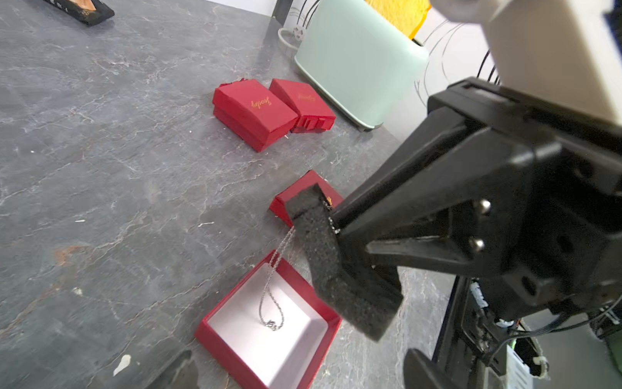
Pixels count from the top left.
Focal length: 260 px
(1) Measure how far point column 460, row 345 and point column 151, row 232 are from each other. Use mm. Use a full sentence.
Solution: A string stretched from point column 460, row 345 to point column 151, row 232 would measure 357 mm.
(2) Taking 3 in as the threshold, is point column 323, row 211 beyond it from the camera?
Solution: Yes.
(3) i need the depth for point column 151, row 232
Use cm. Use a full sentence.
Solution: Point column 151, row 232 is at a depth of 20.8 cm.
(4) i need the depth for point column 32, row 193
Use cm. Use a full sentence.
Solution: Point column 32, row 193 has a depth from the camera of 18.2 cm.
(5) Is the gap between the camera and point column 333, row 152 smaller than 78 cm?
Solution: Yes.
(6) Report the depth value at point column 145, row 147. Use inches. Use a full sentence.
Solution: The depth of point column 145, row 147 is 10.1 in.
